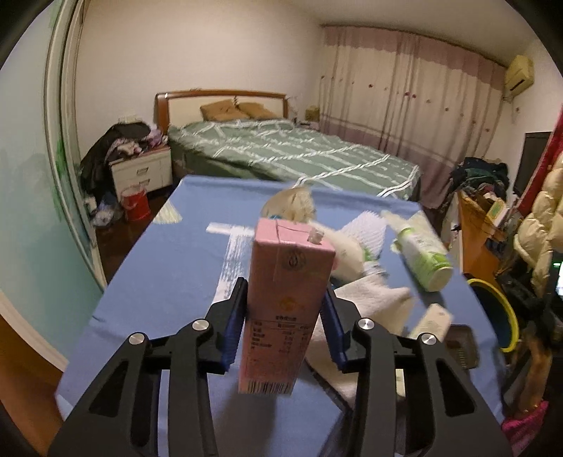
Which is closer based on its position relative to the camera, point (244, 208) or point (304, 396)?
point (304, 396)

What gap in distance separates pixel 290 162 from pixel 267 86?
2.06m

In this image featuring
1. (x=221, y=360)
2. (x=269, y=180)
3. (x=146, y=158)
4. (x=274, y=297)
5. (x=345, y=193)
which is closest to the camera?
(x=221, y=360)

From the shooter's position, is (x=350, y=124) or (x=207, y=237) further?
(x=350, y=124)

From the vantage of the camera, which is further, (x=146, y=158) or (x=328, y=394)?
(x=146, y=158)

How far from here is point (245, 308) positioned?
0.10 metres

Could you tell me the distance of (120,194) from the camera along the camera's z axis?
1.50 metres

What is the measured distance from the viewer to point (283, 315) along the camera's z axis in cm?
10.3

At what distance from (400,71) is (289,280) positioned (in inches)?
137.78

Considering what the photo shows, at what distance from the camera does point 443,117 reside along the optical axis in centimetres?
197.7

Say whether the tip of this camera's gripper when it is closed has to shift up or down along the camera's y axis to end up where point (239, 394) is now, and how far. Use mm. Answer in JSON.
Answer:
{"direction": "down", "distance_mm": 120}

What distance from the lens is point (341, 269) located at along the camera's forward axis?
10.29 inches

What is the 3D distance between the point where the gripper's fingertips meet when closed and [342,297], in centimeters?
10.2

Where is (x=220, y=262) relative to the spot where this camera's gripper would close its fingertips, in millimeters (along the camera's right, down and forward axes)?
(-87, 10, 179)

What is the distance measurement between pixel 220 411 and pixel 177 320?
4.57 inches

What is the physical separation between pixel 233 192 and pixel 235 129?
174.5 centimetres

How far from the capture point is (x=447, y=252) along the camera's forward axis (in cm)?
38.7

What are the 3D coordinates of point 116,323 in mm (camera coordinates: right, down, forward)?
(-200, 113, 191)

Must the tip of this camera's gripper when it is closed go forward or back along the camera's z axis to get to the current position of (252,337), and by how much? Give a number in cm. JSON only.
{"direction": "back", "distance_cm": 2.5}

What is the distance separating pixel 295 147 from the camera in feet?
5.55

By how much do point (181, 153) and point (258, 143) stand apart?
2.233 ft

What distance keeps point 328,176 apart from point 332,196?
73.3 cm

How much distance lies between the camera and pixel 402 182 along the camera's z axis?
135.1 cm

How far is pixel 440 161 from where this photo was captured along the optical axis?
2232mm

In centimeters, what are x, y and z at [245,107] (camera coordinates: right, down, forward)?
(-42.1, -152.1, 232.6)

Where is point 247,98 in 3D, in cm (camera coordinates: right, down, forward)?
(-41.6, -171.7, 240.3)

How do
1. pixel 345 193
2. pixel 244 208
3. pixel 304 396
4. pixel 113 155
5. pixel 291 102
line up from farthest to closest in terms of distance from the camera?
pixel 291 102
pixel 113 155
pixel 345 193
pixel 244 208
pixel 304 396
